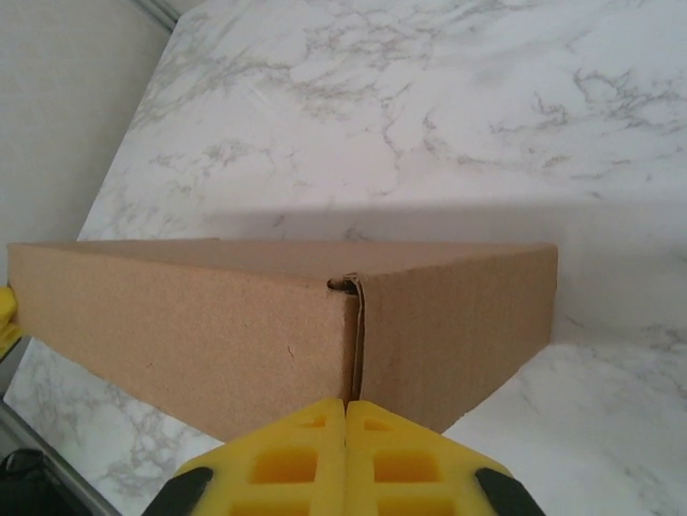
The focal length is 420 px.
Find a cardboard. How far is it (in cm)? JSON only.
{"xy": [230, 335], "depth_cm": 11.6}
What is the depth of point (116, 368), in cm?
16.7
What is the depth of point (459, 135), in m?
0.294
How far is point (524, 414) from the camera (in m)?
0.207
